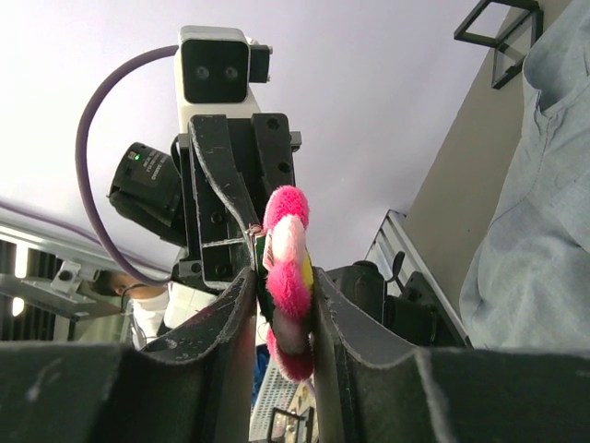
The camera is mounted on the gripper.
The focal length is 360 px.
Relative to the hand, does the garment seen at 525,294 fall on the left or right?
Right.
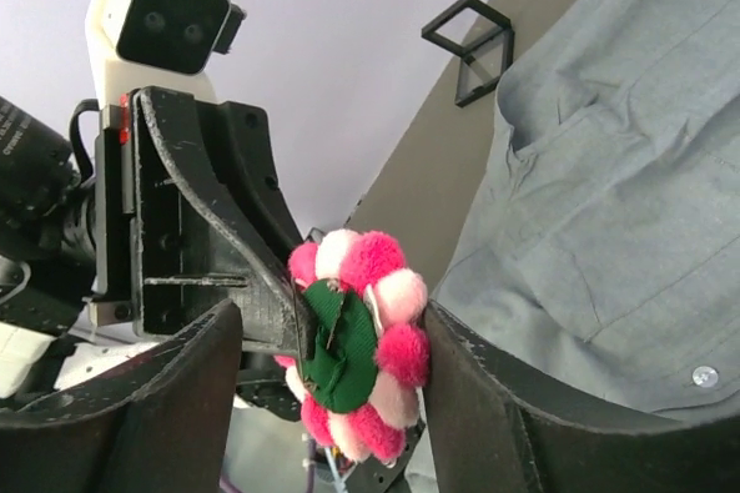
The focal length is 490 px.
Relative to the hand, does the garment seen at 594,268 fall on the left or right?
Right.
